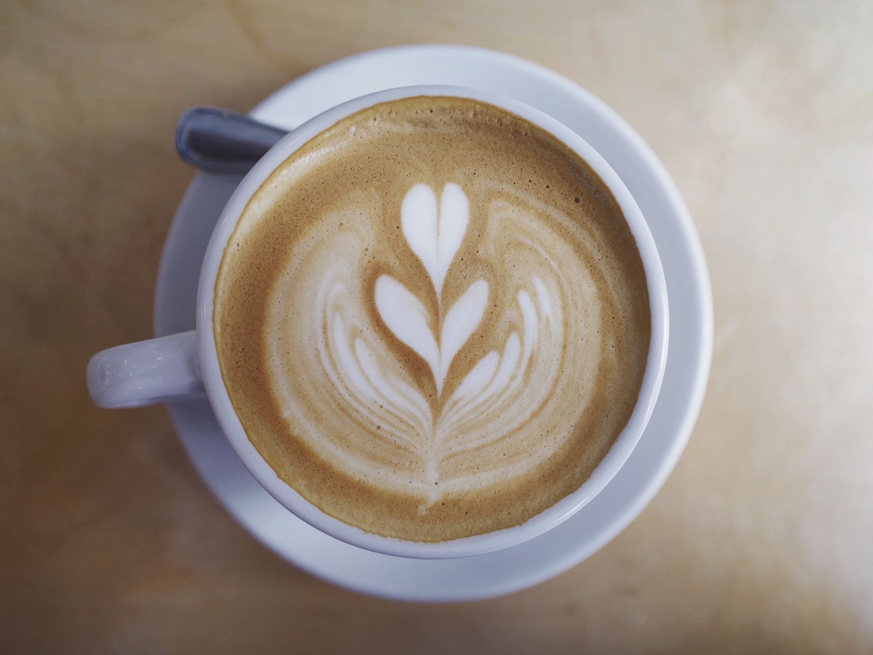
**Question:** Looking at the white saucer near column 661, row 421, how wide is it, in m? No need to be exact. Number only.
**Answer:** 0.14

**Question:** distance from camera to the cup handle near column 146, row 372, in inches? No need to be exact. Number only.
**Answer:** 7

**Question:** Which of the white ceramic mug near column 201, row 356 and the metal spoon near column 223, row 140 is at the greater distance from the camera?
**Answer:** metal spoon

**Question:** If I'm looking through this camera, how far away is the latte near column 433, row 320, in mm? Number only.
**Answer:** 177

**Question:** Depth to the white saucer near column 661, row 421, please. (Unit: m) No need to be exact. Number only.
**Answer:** 0.19

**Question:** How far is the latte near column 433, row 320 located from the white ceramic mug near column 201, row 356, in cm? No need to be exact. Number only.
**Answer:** 5

